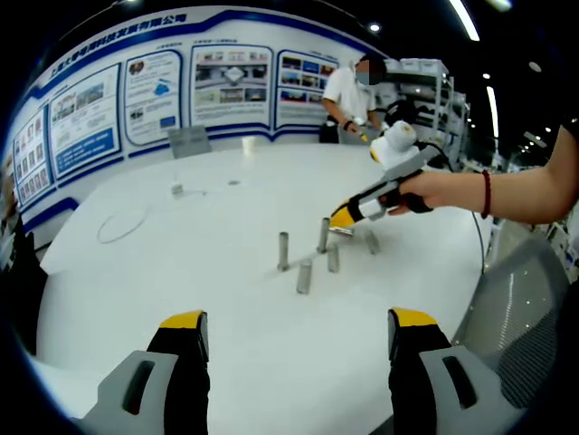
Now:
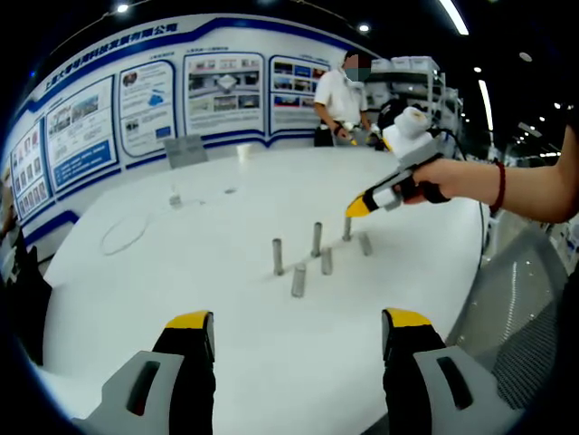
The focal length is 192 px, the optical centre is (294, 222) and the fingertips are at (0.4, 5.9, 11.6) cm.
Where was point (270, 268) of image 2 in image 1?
[274, 263]
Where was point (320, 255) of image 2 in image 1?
[327, 251]
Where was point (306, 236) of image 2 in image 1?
[312, 231]
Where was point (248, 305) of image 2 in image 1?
[249, 301]
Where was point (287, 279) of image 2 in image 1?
[292, 275]
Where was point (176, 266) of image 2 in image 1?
[175, 259]
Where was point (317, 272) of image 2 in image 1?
[323, 269]
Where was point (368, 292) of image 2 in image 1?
[374, 292]
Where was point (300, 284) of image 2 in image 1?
[305, 280]
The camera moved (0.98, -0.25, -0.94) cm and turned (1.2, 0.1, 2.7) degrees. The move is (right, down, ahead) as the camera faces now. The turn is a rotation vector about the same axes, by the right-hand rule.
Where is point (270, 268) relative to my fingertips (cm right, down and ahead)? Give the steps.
Same point in image 1: (274, 263)
Lens distortion: small
With the camera's turn undone = (274, 263) rotated by (-1.2, -0.1, -2.7) degrees = (276, 268)
Parallax in x = 276 − 270 = 6 px, too small to triangulate
Depth ≈ 28.0 cm
Right of the camera ≈ -3.6 cm
Down from the camera ≈ 6.9 cm
Offset = (right, down, depth) − fingertips = (-3.6, 6.9, 28.0) − (0.4, 5.9, 11.6) = (-4.0, 1.0, 16.4) cm
If I closed now, would that point be between the fingertips? no
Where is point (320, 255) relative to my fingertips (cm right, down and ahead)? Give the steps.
Same point in image 1: (327, 251)
Lens distortion: small
With the camera's turn undone = (327, 251) rotated by (-1.2, -0.1, -2.7) degrees = (328, 254)
Parallax in x = 328 − 320 = 8 px, too small to triangulate
Depth ≈ 30.9 cm
Right of the camera = (x − centre x) × depth ÷ focal length = (320 − 294) × 30.9 ÷ 192 = 4.2 cm
Down from the camera = (y − centre y) × depth ÷ focal length = (255 − 222) × 30.9 ÷ 192 = 5.3 cm
Offset = (right, down, depth) − fingertips = (4.2, 5.3, 30.9) − (0.4, 5.9, 11.6) = (3.8, -0.6, 19.3) cm
If I closed now, would that point be between the fingertips? no
